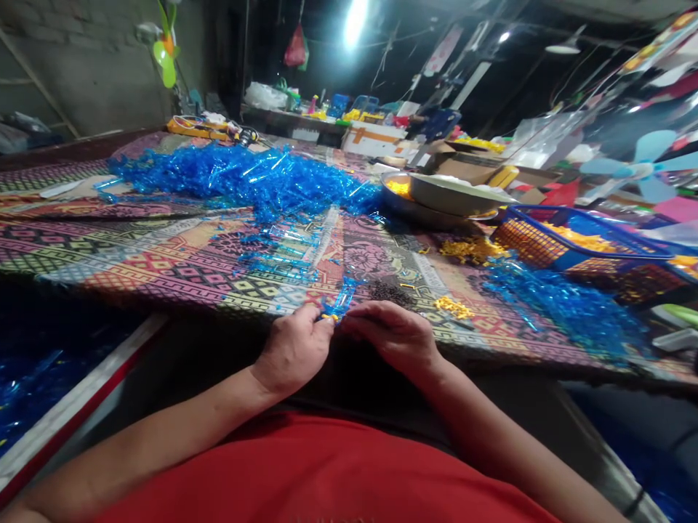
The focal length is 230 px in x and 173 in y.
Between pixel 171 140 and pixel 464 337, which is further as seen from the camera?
pixel 171 140

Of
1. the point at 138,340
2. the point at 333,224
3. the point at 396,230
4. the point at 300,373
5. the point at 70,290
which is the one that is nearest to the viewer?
the point at 300,373

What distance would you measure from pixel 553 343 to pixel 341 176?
2.301ft

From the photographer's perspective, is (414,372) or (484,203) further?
(484,203)

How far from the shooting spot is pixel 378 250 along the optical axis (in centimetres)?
56.9

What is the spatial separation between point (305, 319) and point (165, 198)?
52.8 cm

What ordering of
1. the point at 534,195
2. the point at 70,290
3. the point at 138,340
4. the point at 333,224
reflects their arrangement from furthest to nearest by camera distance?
the point at 534,195, the point at 333,224, the point at 138,340, the point at 70,290

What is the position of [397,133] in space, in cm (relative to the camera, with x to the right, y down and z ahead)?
(43.0, -164.3, 239.5)

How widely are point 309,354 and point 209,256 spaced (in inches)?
11.37

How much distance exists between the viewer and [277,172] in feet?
1.973

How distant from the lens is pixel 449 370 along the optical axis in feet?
0.881

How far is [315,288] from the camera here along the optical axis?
0.395 meters

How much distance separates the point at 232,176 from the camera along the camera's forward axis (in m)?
0.552

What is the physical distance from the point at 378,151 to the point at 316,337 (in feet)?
8.252

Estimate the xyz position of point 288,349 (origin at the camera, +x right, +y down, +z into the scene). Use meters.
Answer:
(-0.057, 0.109, 0.207)

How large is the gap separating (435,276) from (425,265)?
0.141ft

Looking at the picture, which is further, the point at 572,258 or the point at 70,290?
the point at 572,258

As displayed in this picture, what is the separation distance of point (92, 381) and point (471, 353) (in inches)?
22.12

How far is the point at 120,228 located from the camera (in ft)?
1.117

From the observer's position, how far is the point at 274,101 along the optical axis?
2.282 meters

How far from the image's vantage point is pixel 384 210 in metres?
0.728

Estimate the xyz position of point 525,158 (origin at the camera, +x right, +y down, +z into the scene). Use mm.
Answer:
(827, -673, 1379)

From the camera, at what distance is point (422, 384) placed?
0.253 meters
